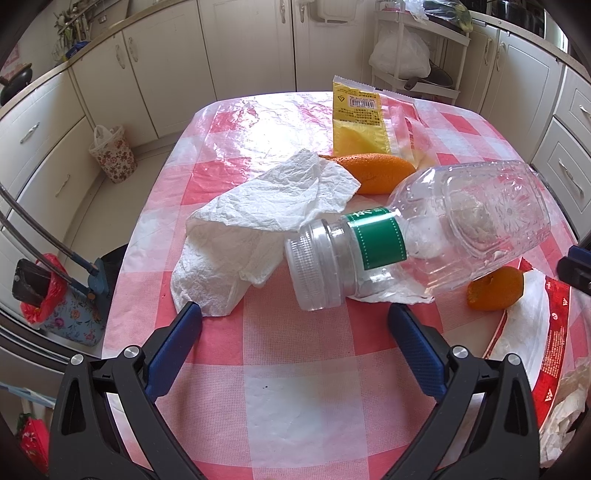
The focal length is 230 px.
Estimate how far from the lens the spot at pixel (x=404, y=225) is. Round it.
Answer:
9cm
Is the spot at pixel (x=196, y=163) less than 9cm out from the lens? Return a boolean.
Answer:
False
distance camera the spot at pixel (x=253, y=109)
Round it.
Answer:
26cm
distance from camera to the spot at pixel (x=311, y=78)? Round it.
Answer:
83cm
